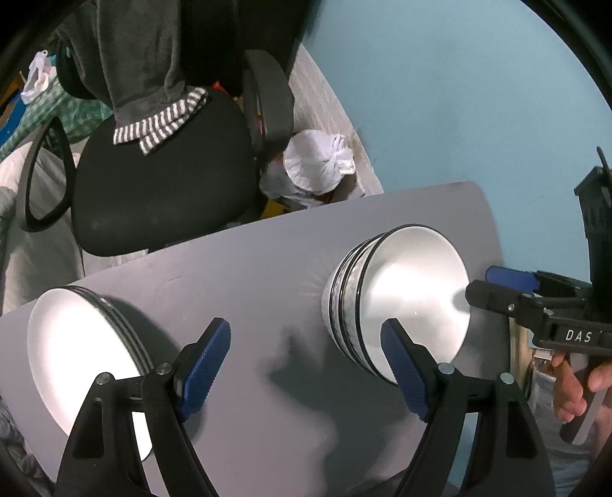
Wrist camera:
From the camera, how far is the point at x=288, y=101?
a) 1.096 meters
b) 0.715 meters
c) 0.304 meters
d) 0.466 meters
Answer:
c
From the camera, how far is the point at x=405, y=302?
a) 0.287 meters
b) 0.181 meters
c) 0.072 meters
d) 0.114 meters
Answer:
b
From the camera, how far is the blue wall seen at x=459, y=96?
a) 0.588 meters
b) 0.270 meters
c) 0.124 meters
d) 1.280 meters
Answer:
b
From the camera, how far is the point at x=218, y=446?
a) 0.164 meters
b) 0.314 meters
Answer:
a
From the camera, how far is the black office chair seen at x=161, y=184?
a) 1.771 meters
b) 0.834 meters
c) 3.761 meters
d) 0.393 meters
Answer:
d
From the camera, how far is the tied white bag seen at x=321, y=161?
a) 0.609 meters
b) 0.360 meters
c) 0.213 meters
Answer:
a
